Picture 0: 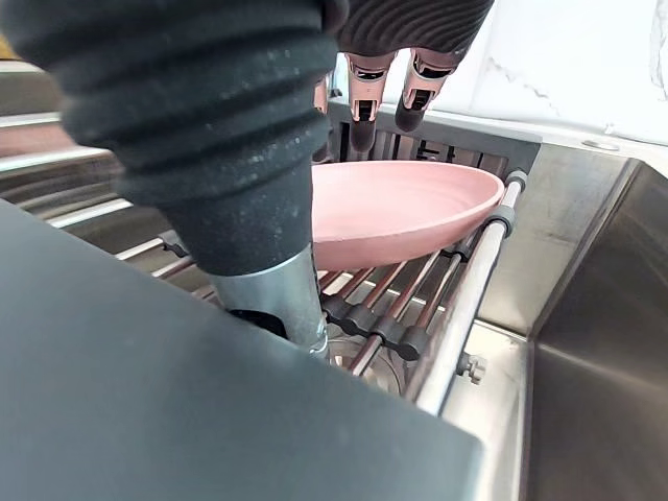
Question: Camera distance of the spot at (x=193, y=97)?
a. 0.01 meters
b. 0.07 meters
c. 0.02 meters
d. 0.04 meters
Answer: d.

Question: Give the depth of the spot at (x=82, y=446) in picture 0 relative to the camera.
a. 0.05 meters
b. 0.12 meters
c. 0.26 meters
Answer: a.

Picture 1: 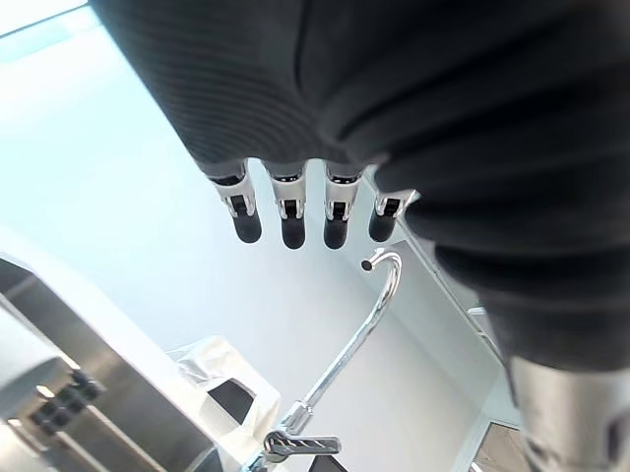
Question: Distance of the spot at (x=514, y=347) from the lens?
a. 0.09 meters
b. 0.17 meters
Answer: a.

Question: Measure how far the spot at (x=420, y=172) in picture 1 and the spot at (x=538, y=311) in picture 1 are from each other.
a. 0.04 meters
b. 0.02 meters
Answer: a.

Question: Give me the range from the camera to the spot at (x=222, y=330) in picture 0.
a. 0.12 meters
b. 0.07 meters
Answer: b.

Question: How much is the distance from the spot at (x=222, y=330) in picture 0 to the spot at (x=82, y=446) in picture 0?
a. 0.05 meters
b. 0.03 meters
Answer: b.

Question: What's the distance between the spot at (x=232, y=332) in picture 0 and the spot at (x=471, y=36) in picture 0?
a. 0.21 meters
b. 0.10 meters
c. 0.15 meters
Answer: b.

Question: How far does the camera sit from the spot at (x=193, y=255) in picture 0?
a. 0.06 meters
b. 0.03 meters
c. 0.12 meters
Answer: a.

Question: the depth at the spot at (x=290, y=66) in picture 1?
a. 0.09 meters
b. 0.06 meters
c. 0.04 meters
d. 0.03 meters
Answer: b.

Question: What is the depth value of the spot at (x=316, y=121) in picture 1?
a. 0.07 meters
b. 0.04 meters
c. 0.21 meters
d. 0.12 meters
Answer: a.

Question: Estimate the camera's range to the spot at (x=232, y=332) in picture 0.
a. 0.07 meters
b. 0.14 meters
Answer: a.

